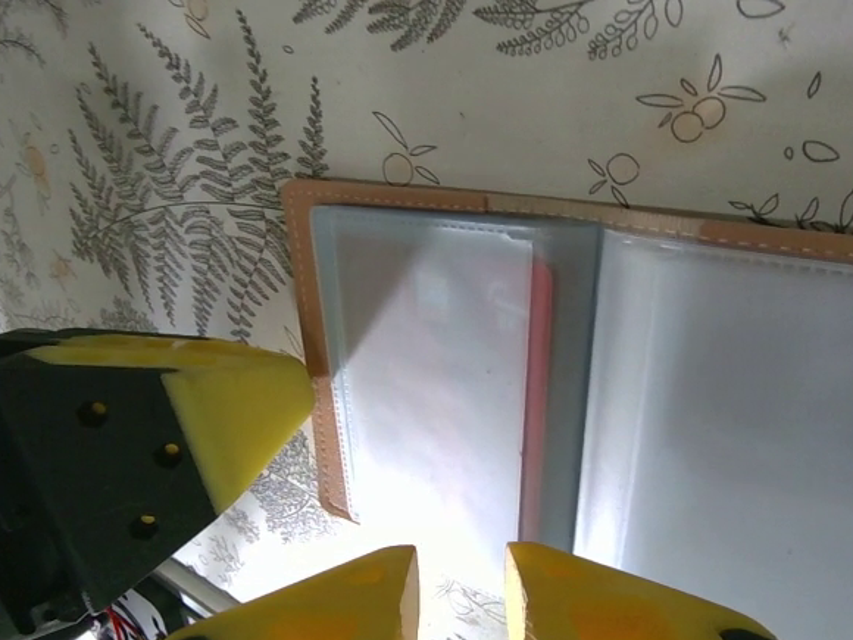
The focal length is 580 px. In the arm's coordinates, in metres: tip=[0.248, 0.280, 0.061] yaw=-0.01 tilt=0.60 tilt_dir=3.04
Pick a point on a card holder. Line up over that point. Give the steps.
Card holder: pixel (422, 397)
Spot straight below the gripper: (561, 461)
Gap right in the picture ≈ -0.036 m
Gap up in the picture ≈ 0.006 m
Picture right, in the arm's axes = (cos(yaw), sin(yaw)) = (cos(-0.01), sin(-0.01)) = (1.000, -0.010)
Picture up, in the arm's axes = (-sin(yaw), cos(yaw)) = (0.010, 1.000)
Move = gap right × picture right + gap up × picture up = -0.036 × (1.000, -0.010) + 0.006 × (0.010, 1.000) = (-0.036, 0.006) m
Target = tip + move = (0.248, 0.280) + (-0.036, 0.006) = (0.212, 0.286) m
Length of the move = √((-0.036)² + 0.006²) = 0.036 m
Already lined up (within 0.02 m)? 0.036 ≥ 0.02, so no
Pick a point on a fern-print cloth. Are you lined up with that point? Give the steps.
Fern-print cloth: pixel (172, 177)
Spot straight below the gripper: (561, 461)
Gap right in the picture ≈ -0.138 m
Gap up in the picture ≈ 0.053 m
Picture right, in the arm's axes = (cos(yaw), sin(yaw)) = (cos(-0.01), sin(-0.01)) = (1.000, -0.010)
Picture up, in the arm's axes = (-sin(yaw), cos(yaw)) = (0.010, 1.000)
Move = gap right × picture right + gap up × picture up = -0.138 × (1.000, -0.010) + 0.053 × (0.010, 1.000) = (-0.137, 0.054) m
Target = tip + move = (0.248, 0.280) + (-0.137, 0.054) = (0.111, 0.334) m
Length of the move = √((-0.137)² + 0.054²) = 0.147 m
Lined up (within 0.02 m)? 0.147 ≥ 0.02, so no
